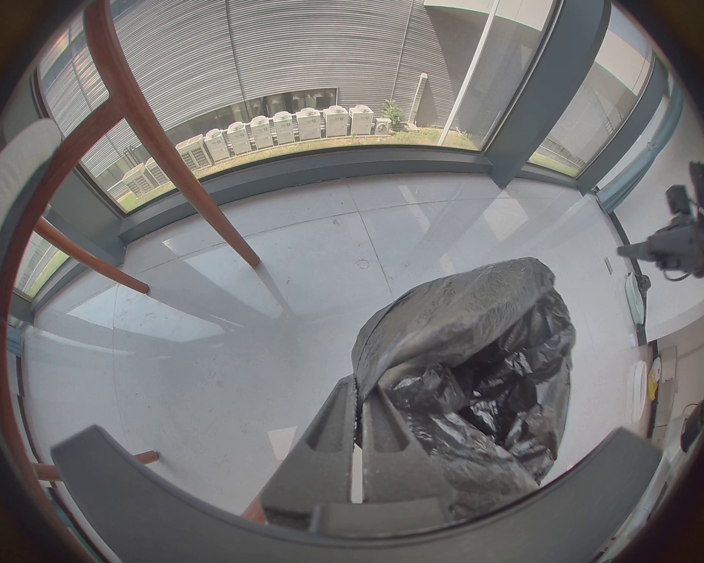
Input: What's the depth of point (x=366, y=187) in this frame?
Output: Approx. 53.6 cm.
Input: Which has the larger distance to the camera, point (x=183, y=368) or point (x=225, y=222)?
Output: Point (x=183, y=368).
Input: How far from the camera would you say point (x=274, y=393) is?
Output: Approx. 32.0 cm.
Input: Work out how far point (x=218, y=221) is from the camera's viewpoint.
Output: Approx. 25.3 cm.
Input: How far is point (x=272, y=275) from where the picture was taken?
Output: Approx. 40.8 cm.
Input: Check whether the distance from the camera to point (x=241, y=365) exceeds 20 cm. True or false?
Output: True.
